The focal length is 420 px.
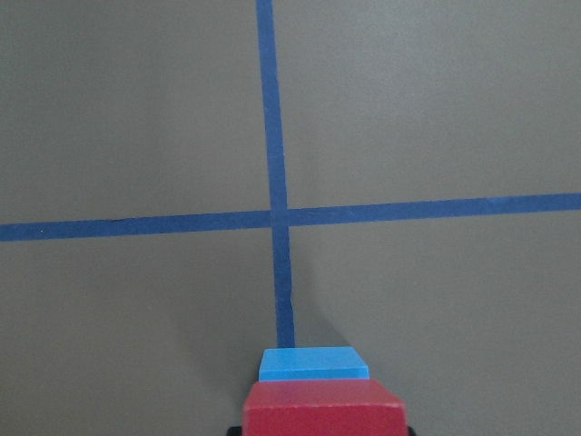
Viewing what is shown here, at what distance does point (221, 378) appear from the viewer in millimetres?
233

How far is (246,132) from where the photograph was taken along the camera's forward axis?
24.6 cm

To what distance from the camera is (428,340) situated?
0.23 meters

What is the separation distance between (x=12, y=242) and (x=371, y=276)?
0.21 m

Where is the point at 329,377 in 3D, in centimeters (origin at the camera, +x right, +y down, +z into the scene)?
(1.8, 7.1, 19.1)

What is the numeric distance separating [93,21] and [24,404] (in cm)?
22.4

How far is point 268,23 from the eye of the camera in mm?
252

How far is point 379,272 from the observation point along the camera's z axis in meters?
0.24

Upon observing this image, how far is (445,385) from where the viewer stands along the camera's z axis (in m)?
0.23

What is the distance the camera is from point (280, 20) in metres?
0.25

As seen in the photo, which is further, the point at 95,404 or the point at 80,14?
the point at 80,14

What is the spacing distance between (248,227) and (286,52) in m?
0.11

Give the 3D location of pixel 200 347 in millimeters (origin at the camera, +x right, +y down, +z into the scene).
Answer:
(-50, 71, 234)

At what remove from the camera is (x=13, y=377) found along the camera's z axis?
0.23 metres

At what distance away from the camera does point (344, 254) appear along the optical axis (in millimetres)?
239

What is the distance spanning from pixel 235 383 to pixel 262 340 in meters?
0.03

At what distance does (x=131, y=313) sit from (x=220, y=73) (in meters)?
0.15

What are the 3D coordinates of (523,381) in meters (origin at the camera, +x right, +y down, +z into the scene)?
(0.129, 0.089, 0.233)

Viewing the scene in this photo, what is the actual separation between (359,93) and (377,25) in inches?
1.70
